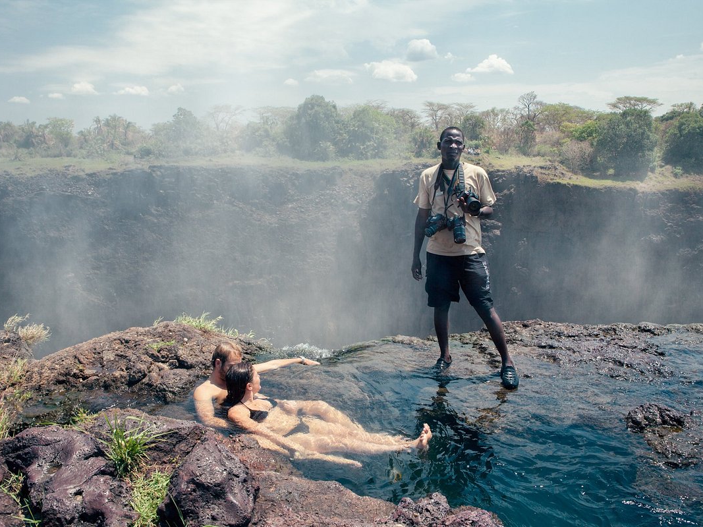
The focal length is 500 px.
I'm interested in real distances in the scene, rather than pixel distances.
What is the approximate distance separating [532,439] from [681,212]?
15.1m

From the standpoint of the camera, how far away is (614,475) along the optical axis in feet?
9.09

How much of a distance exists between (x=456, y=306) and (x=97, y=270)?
12.5m

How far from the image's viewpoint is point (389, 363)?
4.81m

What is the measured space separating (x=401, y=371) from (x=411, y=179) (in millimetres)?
12963

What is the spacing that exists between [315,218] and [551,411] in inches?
586

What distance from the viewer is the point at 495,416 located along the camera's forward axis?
3543 millimetres

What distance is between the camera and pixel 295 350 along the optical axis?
6572mm

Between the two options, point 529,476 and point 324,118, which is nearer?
point 529,476

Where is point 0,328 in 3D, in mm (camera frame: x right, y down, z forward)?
(-12214, 2259, 17414)

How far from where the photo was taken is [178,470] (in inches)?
85.5

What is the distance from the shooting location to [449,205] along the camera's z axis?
417 centimetres

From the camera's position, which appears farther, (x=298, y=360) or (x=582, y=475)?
(x=298, y=360)

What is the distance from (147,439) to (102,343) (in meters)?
3.41

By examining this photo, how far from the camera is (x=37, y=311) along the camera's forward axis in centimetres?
1747

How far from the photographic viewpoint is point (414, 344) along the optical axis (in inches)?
218

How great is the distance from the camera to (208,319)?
1649 centimetres

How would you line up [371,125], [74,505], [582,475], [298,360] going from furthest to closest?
[371,125] > [298,360] > [582,475] > [74,505]

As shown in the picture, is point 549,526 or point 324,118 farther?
point 324,118

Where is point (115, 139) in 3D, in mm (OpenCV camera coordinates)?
(-11126, -5864, 23627)

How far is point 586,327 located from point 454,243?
2.76m

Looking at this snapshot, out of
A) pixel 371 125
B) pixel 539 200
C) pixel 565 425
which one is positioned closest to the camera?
pixel 565 425

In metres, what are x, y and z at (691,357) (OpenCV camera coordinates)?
(3.20, 0.88, 4.76)
